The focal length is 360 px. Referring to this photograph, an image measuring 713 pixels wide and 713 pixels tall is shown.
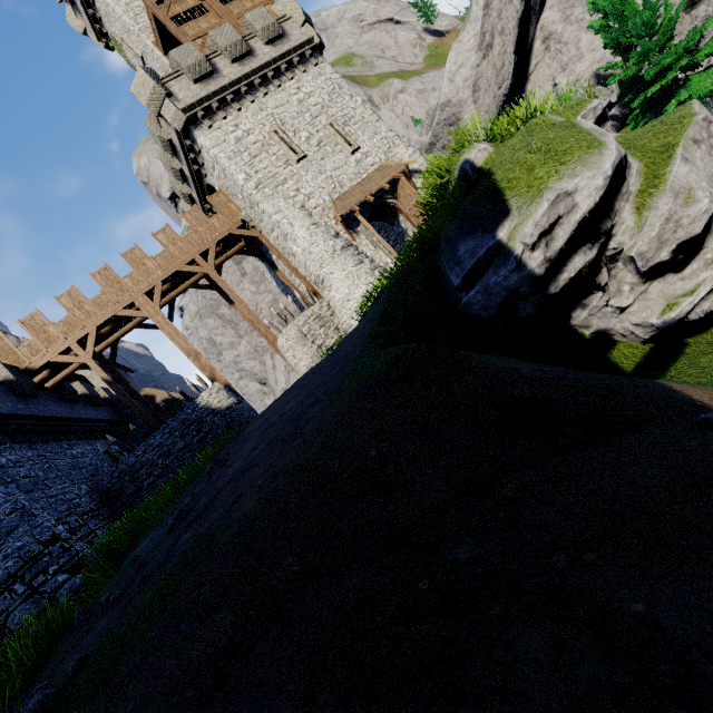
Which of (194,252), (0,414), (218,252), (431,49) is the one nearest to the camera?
(0,414)

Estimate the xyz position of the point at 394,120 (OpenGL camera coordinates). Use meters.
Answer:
(4.98, 30.53, -46.19)

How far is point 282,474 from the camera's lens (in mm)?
4516

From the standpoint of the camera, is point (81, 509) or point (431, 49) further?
point (431, 49)

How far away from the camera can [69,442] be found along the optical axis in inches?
737

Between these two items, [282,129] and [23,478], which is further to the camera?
[282,129]

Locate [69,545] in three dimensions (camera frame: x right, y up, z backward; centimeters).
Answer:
(-843, -555, -1048)

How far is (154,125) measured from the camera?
20.8m

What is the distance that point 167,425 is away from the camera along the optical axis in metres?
18.7

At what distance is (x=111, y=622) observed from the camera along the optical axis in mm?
4410

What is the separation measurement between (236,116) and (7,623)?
75.9 ft

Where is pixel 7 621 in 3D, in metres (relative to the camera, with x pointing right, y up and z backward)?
(-8.69, -6.59, -8.88)

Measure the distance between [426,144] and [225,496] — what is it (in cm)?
3236

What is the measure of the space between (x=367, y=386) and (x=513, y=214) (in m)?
3.67

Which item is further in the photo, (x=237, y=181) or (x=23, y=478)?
(x=237, y=181)

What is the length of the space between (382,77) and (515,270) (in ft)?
184

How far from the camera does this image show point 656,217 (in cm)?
535

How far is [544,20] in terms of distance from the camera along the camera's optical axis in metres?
26.2

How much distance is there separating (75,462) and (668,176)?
23.7 meters

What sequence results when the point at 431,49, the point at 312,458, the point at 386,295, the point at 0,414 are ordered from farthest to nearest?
the point at 431,49
the point at 0,414
the point at 386,295
the point at 312,458

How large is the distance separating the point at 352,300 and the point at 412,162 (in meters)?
9.24

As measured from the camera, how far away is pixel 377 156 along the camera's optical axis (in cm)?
2156

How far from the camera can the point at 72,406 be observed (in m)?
21.3
